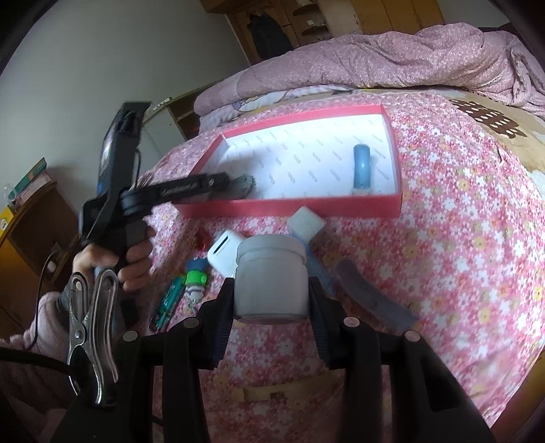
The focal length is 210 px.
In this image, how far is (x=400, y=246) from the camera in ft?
0.49

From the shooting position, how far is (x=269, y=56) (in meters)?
2.48

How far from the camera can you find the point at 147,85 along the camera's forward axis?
1.27 m

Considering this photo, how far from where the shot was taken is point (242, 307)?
9.5 cm

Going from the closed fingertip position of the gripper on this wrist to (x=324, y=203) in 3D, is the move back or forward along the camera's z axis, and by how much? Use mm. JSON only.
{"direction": "forward", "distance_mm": 45}

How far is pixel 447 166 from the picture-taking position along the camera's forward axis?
0.502 ft

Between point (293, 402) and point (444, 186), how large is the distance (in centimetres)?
23.0

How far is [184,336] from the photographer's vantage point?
6.7cm

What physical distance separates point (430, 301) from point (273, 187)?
0.20 m

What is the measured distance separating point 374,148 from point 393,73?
51.9 cm

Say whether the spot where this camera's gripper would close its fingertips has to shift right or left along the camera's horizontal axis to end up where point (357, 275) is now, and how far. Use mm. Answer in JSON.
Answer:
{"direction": "right", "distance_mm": 59}

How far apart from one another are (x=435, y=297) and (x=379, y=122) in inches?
9.31

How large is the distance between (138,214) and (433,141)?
0.32 meters

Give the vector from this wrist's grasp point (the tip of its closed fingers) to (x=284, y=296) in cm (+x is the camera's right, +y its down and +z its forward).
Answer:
(0.4, -0.6, -3.6)

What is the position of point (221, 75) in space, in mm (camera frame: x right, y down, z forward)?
(-672, -1983, 2118)

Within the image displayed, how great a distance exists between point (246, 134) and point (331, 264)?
0.27 meters

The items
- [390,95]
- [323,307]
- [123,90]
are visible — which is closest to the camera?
[323,307]

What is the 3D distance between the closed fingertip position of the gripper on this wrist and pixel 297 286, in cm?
3.4

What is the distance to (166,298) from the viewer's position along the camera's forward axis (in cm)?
20.4

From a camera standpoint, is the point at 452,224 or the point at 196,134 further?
the point at 196,134

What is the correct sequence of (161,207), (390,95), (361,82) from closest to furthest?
1. (161,207)
2. (390,95)
3. (361,82)

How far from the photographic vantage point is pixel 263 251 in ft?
0.34

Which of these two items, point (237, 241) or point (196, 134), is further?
point (196, 134)

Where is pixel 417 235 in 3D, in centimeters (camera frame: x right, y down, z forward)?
(12.2, 0.5, 14.6)

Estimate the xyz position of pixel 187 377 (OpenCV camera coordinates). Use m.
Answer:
(-0.026, 0.045, 0.048)

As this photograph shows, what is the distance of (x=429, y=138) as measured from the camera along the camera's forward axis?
18.4 centimetres

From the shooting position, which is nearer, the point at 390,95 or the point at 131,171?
the point at 131,171
